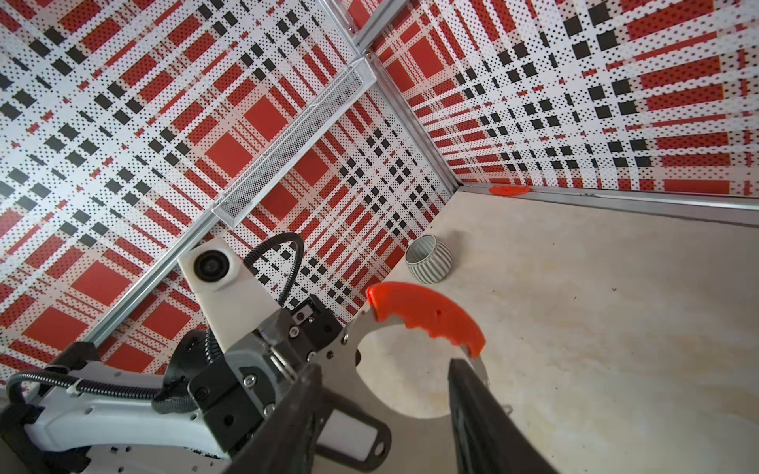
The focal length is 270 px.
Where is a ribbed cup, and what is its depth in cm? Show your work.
Pixel: (433, 264)
Opposite edges: (413, 241), (444, 277)
Span in pixels = √((444 - 413)² + (277 - 241)²) = 48 px
Real span ≈ 10.9 cm
Depth = focal length × real span / span in pixels = 270 × 10.9 / 48 = 61.3 cm
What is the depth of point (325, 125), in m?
0.62
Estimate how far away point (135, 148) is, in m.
0.54
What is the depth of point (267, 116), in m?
0.63
